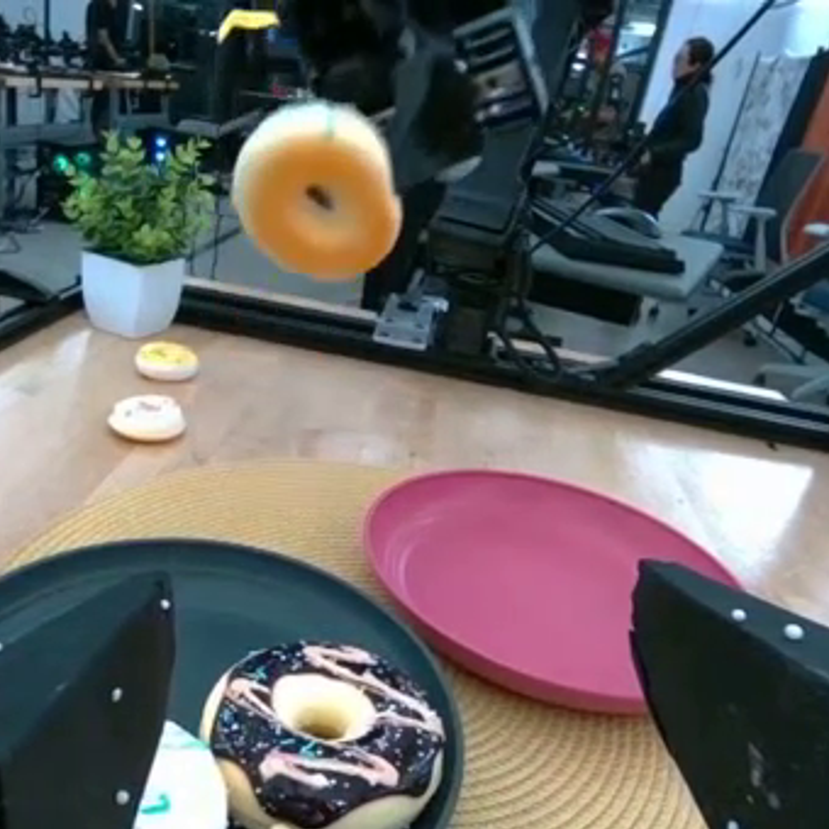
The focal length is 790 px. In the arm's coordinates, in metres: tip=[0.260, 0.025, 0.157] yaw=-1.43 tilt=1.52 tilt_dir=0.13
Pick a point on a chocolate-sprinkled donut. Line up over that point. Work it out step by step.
Chocolate-sprinkled donut: pixel (323, 722)
Spot straight below the gripper: below the picture
Error right in the picture: about 0.010 m
Error up in the picture: about 0.120 m
Picture right, in the arm's axes = (cos(yaw), sin(yaw)) = (cos(-1.43), sin(-1.43)) = (0.140, -0.990)
Picture up, in the arm's axes = (-sin(yaw), cos(yaw)) = (0.990, 0.140)
Move = error right * picture right + error up * picture up = 0.010 * (0.140, -0.990) + 0.120 * (0.990, 0.140) = (0.120, 0.007) m
Target = tip + move = (0.260, 0.025) + (0.120, 0.007) = (0.380, 0.032) m
Distance to move = sqrt(0.120^2 + 0.007^2) = 0.120 m
Lined up already (within 0.02 m)? 0.120 >= 0.02, so no
